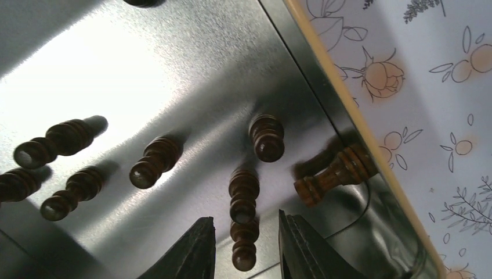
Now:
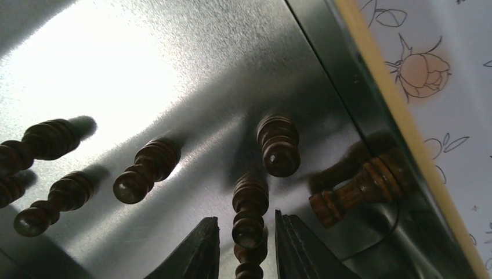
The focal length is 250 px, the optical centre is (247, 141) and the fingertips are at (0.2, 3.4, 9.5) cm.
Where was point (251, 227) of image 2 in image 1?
[246, 206]
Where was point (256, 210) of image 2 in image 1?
[249, 193]
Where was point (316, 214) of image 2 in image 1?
[300, 195]
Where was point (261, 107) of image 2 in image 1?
[252, 107]
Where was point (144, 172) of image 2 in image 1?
[155, 162]
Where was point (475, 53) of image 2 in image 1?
[422, 62]
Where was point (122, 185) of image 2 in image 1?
[136, 172]
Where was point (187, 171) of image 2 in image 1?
[188, 164]
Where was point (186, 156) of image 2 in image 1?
[188, 150]
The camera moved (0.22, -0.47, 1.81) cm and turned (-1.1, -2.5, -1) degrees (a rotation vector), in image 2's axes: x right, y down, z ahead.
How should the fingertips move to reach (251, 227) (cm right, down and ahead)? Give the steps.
Same point in image 1: (246, 206)
Lens distortion: small
Corrected for the turn = (246, 206) rotated by (1.1, 2.5, 1) degrees = (256, 201)
Disparity in y = 201 − 227 = -26 px
Pixels from centre = 201 − 141 = 60 px
Depth = (focal length × move down − pixels from centre × move ahead) ÷ disparity = (250 × (-0.47) − 60 × 1.81) ÷ (-26) = (-117.5 − 108.6) ÷ (-26) = -226.1 ÷ (-26) = 8.7 cm
Right of the camera = (x − centre x) × depth ÷ focal length = (251 − 247) × 8.7 ÷ 250 = 0.1 cm
Down from the camera = (y − centre y) × depth ÷ focal length = (227 − 141) × 8.7 ÷ 250 = 3.0 cm
From the fingertips = (right, down, depth) − fingertips = (0.1, 3.0, 8.7) − (0.2, 3.4, 9.5) = (-0.1, -0.4, -0.8) cm
If I closed now, would that point be between the fingertips? yes
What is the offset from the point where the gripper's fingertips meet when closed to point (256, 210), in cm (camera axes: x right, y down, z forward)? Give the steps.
Same point in image 1: (249, 193)
Lens distortion: small
Corrected for the turn = (249, 193) rotated by (1.1, 2.5, 1) degrees = (259, 188)
Disparity in y = 188 − 210 = -22 px
Pixels from centre = 188 − 141 = 47 px
Depth = (focal length × move down − pixels from centre × move ahead) ÷ disparity = (250 × (-0.47) − 47 × 1.81) ÷ (-22) = (-117.5 − 85.07) ÷ (-22) = -202.57 ÷ (-22) = 9.2 cm
Right of the camera = (x − centre x) × depth ÷ focal length = (256 − 247) × 9.2 ÷ 250 = 0.3 cm
Down from the camera = (y − centre y) × depth ÷ focal length = (210 − 141) × 9.2 ÷ 250 = 2.5 cm
From the fingertips = (right, down, depth) − fingertips = (0.3, 2.5, 9.2) − (0.2, 3.4, 9.5) = (0.1, -0.9, -0.3) cm
If I closed now, would that point be between the fingertips? yes
